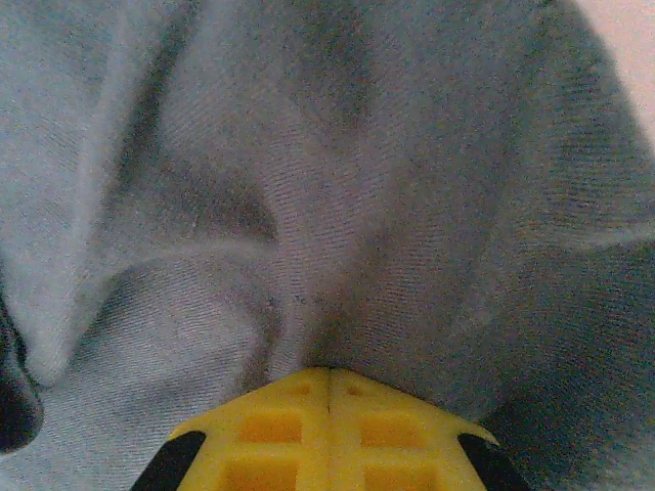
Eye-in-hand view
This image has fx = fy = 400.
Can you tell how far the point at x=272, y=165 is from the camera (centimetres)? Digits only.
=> 7
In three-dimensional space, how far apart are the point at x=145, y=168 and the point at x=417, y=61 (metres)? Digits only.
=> 0.05
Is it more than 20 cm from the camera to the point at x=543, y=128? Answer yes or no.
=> no
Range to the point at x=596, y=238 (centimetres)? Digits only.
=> 7
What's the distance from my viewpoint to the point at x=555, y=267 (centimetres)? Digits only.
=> 7
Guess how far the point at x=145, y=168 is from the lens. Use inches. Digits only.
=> 3
